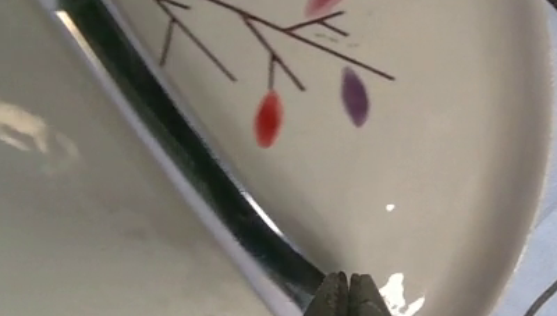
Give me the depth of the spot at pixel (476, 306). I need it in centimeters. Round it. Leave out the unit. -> 15
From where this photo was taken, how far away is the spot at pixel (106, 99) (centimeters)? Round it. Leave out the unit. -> 14
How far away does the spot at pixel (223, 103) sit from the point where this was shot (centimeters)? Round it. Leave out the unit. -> 14
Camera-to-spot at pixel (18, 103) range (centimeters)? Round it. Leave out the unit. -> 14
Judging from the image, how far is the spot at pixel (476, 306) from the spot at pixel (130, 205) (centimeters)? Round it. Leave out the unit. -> 9
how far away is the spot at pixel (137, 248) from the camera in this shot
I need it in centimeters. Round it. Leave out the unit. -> 15
